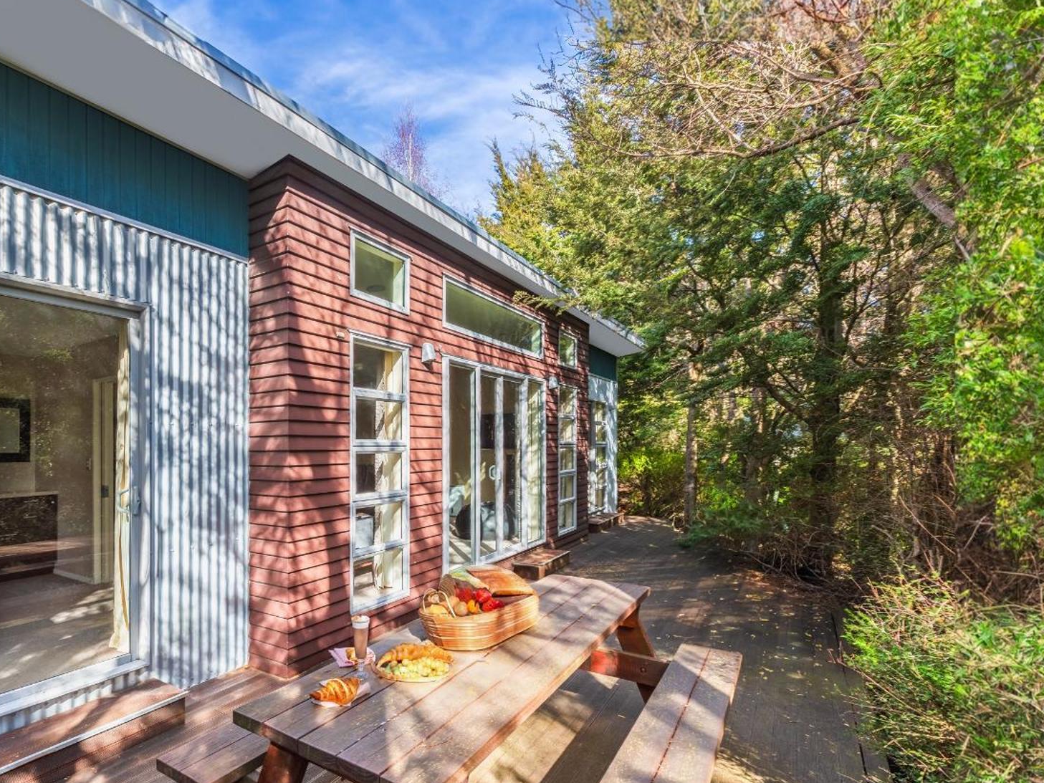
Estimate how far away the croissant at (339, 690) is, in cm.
195.7
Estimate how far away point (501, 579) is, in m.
2.70
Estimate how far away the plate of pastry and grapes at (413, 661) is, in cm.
214.8
